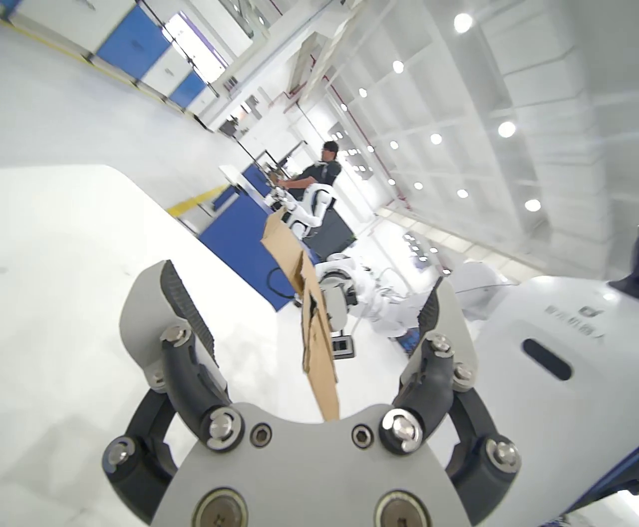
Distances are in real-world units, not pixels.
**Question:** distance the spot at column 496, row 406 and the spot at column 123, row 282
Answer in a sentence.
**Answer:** The 3D distance between the spot at column 496, row 406 and the spot at column 123, row 282 comes to 0.59 m.

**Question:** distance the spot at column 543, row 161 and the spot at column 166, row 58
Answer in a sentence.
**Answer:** The 3D distance between the spot at column 543, row 161 and the spot at column 166, row 58 comes to 6.22 m.

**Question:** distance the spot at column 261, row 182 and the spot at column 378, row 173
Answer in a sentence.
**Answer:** The 3D distance between the spot at column 261, row 182 and the spot at column 378, row 173 comes to 5.00 m.

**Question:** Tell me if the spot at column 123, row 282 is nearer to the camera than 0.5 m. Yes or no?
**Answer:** yes

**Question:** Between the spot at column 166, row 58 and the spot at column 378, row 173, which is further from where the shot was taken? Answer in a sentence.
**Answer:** Measured from the camera, the farther of the spot at column 378, row 173 and the spot at column 166, row 58 is the spot at column 378, row 173.

